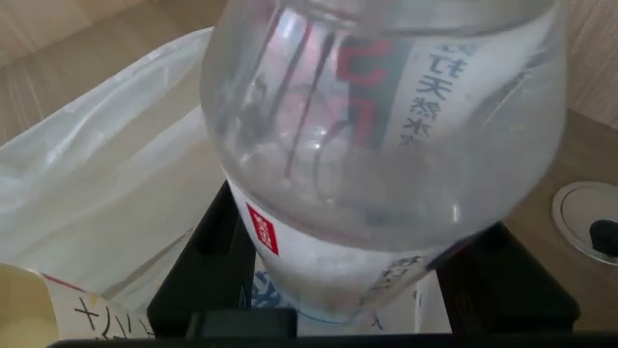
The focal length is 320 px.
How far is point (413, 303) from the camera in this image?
0.598 feet

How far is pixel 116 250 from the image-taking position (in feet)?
0.721

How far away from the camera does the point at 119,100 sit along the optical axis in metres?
0.212

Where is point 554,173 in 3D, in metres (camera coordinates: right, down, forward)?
(0.211, 0.002, 0.267)

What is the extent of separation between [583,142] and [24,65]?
26.18 inches

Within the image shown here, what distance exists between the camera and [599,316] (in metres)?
0.193

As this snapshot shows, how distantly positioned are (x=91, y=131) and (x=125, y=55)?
291 mm

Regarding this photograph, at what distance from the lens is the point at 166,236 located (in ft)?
0.756

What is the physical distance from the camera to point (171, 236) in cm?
23.2

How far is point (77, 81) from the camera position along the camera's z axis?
40.4cm

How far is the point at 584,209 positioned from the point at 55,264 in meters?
0.387

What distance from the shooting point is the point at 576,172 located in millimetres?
262

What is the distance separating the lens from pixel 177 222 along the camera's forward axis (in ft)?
0.768

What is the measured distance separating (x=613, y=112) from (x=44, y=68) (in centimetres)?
63.3

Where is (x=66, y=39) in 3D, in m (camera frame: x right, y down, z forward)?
(-0.352, -0.193, 0.456)

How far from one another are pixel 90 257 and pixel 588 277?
0.337m

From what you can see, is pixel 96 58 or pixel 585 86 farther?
pixel 96 58

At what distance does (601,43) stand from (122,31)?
0.569m

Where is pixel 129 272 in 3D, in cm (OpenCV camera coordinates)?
(-12.4, 7.0, 21.9)

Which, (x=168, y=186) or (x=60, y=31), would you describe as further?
(x=60, y=31)

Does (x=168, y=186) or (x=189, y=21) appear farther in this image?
(x=189, y=21)
